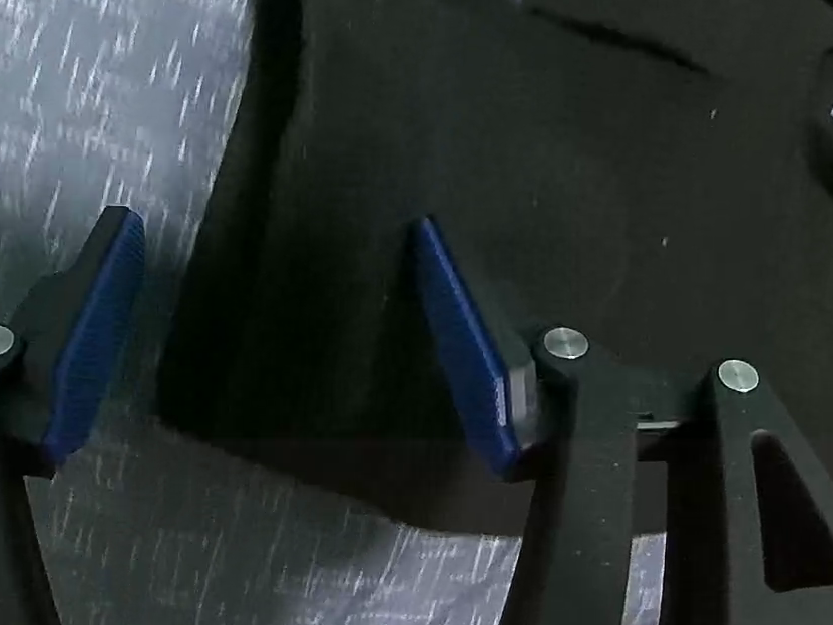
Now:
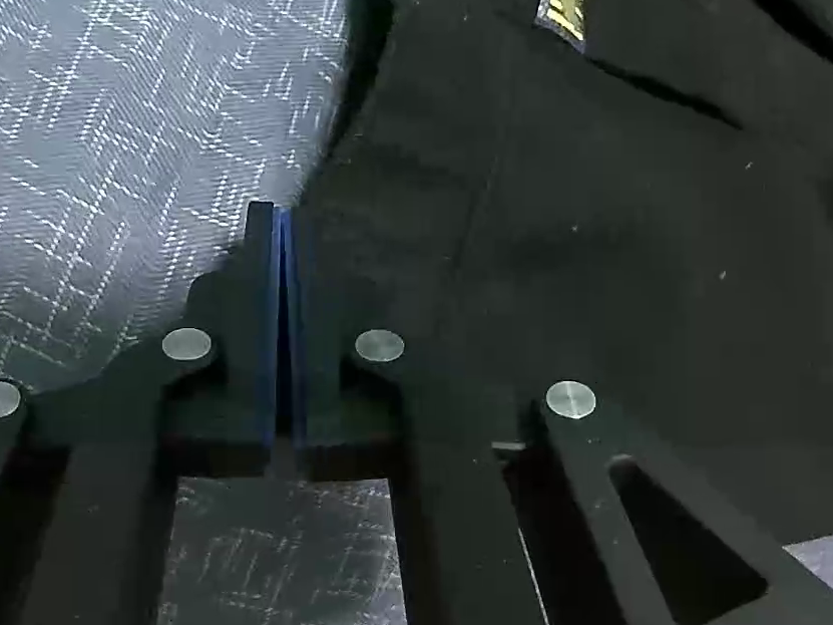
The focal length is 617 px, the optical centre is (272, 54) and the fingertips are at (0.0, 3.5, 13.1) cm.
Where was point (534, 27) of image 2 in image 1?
out of view
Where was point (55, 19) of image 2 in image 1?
out of view
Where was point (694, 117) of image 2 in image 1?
[649, 65]
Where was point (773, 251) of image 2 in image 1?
[745, 209]
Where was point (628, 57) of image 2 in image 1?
[572, 3]
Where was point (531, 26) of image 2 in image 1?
out of view
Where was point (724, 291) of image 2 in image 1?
[687, 259]
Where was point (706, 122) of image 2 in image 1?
[663, 69]
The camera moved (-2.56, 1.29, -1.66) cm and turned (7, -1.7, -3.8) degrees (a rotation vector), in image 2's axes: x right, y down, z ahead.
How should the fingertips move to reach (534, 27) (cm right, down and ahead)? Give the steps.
Same point in image 1: out of view, so can't triangulate
Depth ≈ 19.0 cm
Right of the camera ≈ 8.6 cm
Down from the camera ≈ -0.9 cm
From the fingertips = (right, down, depth) − fingertips = (8.6, -0.9, 19.0) − (0.0, 3.5, 13.1) = (8.6, -4.4, 5.9) cm
Between the fingers? no
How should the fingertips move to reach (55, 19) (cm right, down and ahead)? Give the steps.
Same point in image 1: out of view, so can't triangulate
Depth ≈ 16.4 cm
Right of the camera ≈ -6.0 cm
Down from the camera ≈ -1.0 cm
From the fingertips = (right, down, depth) − fingertips = (-6.0, -1.0, 16.4) − (0.0, 3.5, 13.1) = (-6.0, -4.5, 3.3) cm
Between the fingers? no
